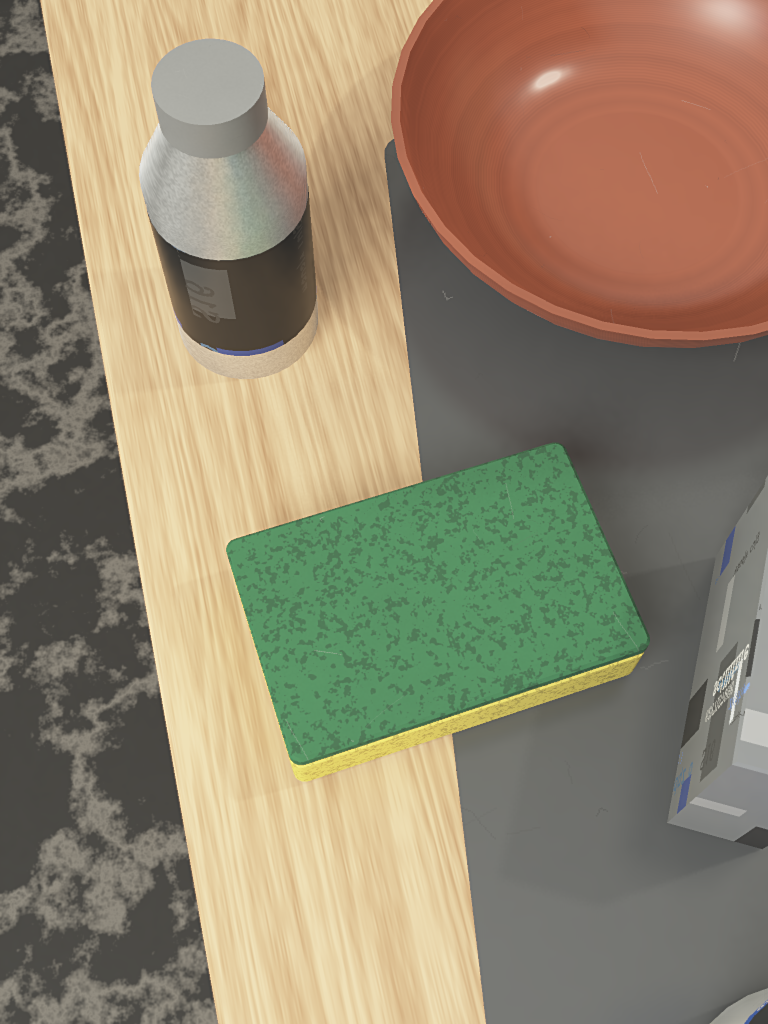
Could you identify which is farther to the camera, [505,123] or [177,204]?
[505,123]

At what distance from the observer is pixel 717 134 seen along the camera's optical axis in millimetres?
462

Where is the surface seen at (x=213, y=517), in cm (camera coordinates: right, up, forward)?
(-5.5, -0.2, 40.2)

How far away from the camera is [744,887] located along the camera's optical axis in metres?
0.354

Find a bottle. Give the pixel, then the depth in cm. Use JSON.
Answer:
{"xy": [229, 212], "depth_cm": 34.7}

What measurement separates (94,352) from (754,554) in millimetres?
1260

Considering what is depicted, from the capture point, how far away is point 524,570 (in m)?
0.364

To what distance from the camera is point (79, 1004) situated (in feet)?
3.906

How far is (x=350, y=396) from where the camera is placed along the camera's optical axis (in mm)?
420

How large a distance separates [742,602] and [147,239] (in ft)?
0.809

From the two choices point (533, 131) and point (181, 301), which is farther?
point (533, 131)

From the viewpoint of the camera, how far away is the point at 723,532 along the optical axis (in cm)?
39.9

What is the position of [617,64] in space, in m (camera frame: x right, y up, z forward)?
(0.088, 0.169, 0.470)

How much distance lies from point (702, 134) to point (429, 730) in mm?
251

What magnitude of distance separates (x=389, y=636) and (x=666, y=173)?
0.213m

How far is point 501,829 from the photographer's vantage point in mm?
360

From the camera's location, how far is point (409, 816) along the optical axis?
362 mm

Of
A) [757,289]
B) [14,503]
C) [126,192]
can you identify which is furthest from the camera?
[14,503]
